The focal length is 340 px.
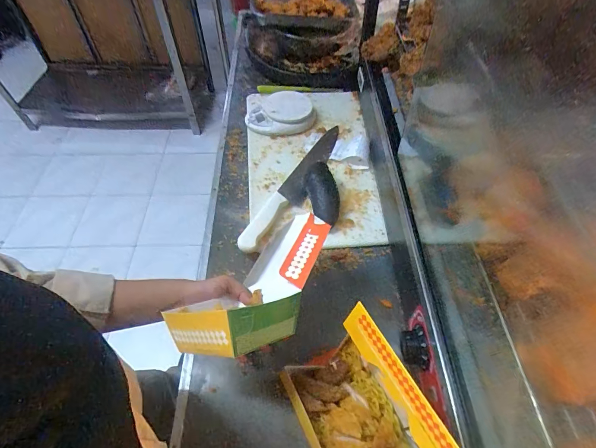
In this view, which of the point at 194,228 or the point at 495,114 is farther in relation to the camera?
the point at 194,228

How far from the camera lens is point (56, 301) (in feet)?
0.902

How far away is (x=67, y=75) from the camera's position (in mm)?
2140

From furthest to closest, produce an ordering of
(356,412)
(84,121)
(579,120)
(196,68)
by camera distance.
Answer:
(196,68)
(84,121)
(579,120)
(356,412)

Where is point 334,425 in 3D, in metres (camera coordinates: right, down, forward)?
(0.044, 0.239, 0.406)

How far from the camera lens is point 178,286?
43.0 centimetres

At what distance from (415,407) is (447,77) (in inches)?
22.50

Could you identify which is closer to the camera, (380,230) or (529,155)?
(380,230)

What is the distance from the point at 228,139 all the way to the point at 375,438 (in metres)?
0.612

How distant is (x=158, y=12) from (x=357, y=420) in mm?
2414

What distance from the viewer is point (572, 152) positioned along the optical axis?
0.689 meters

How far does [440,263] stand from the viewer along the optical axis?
0.438 m

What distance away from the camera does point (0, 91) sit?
2047 mm

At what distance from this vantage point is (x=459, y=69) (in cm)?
62.8

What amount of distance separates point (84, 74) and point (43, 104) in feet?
0.982

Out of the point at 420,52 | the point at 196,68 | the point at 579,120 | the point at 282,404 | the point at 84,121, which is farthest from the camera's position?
the point at 196,68

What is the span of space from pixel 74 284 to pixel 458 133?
695mm

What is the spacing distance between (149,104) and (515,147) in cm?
186.8

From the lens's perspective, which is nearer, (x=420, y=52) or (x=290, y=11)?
(x=420, y=52)

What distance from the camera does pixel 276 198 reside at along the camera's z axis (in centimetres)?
62.4

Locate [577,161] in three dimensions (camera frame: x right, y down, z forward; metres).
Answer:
(0.567, -0.126, 0.691)

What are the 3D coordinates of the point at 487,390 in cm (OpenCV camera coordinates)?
(19.5, 17.1, 35.1)

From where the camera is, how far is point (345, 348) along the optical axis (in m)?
0.458
